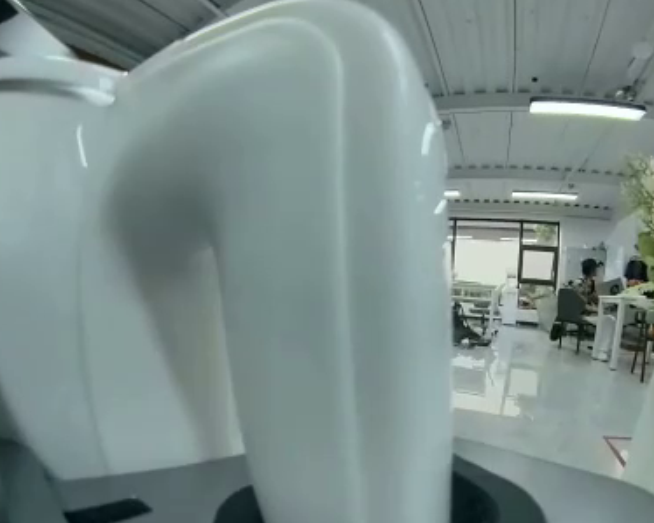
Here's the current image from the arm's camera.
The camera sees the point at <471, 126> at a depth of 2635 mm.
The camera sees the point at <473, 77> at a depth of 2134 mm.
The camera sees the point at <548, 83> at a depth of 1778 mm.
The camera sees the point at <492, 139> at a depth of 2900 mm.
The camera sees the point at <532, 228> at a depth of 4001 mm.
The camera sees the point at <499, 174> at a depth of 3495 mm.
